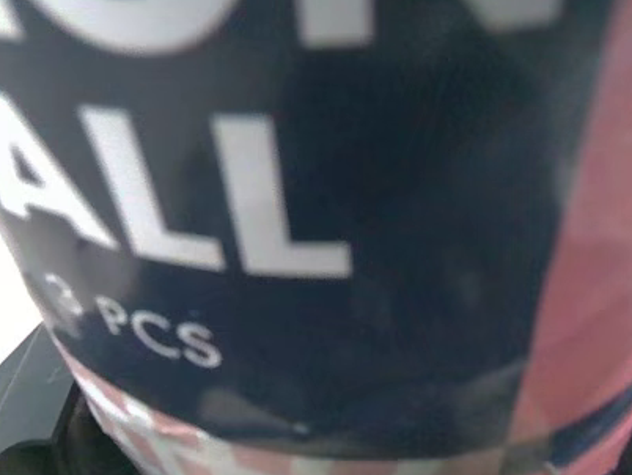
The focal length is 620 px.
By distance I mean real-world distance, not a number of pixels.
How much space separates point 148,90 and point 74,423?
1.41 inches

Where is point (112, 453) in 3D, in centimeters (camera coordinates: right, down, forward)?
(-2.1, 2.3, 6.4)

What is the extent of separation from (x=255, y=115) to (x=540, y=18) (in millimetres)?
18

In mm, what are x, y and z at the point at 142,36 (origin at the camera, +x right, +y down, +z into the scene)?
(-11, -12, 37)

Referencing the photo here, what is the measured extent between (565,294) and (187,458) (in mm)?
34

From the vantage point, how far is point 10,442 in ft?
0.181

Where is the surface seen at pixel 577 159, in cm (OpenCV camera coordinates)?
(1.7, -0.5, 4.1)

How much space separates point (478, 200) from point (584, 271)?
0.012 metres

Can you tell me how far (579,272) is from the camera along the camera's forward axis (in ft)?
0.155

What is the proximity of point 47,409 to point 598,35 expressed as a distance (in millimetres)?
55

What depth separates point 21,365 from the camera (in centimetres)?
6.2

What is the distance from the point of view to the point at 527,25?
3.6 cm

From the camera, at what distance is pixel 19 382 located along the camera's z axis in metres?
0.060

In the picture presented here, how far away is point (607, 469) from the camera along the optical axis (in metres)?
0.062

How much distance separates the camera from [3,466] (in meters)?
0.055

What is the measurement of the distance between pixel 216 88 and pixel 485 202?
1.9cm

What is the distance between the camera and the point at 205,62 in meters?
0.037

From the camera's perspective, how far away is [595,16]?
3.7 centimetres
